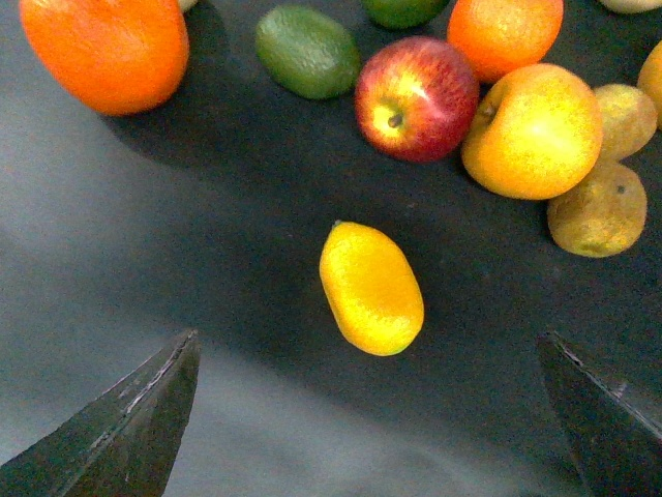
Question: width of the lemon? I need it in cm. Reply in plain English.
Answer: It's about 5.0 cm across.

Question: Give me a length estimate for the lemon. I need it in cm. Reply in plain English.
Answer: About 7.9 cm.

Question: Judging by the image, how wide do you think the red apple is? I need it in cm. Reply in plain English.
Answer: 7.3 cm or so.

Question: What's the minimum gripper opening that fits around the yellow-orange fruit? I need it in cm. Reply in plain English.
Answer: Best guess: 7.4 cm.

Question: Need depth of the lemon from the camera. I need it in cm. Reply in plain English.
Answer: Estimated at 21.4 cm.

